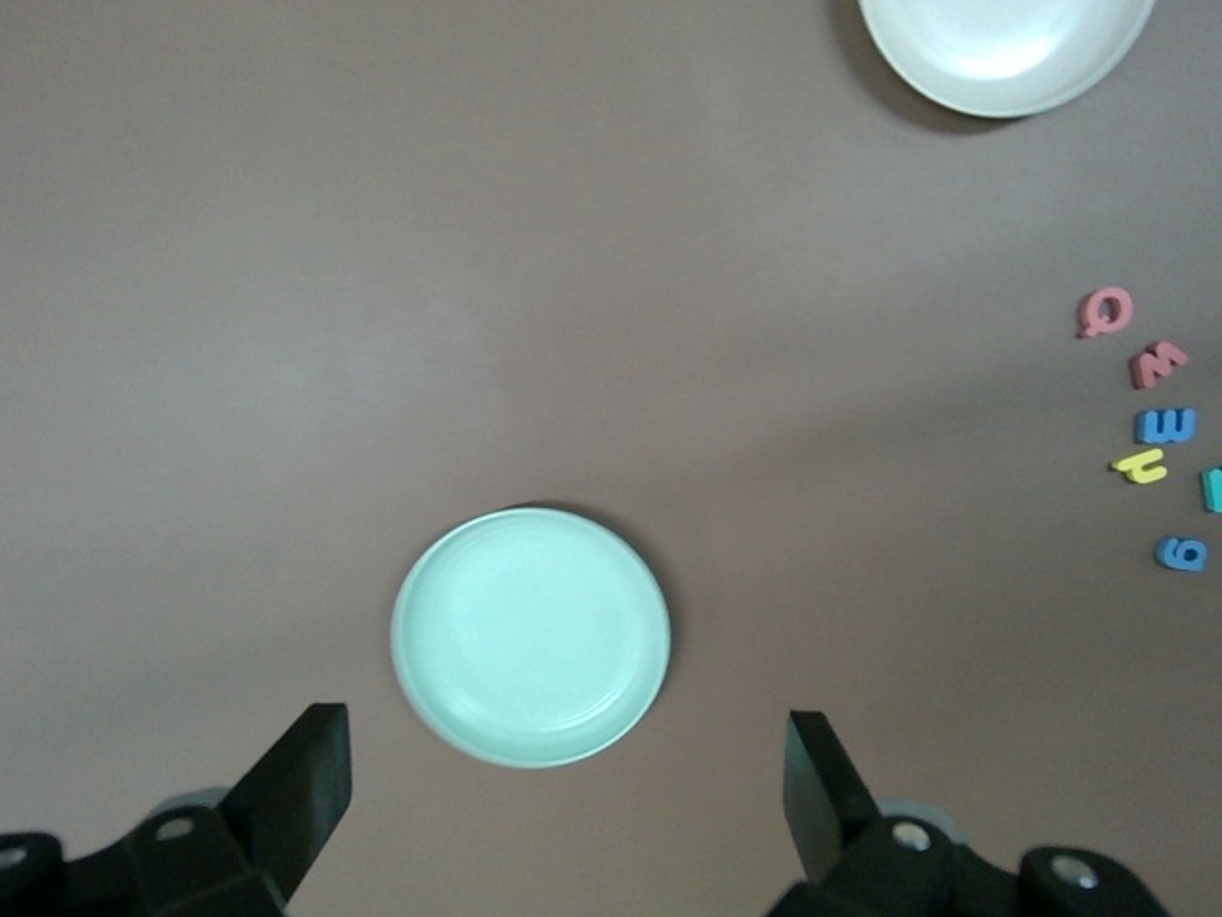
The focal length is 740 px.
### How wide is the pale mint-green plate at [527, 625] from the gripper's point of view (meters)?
Approximately 0.203 meters.

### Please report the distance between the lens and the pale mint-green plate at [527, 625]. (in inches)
Looks like 22.1 inches.

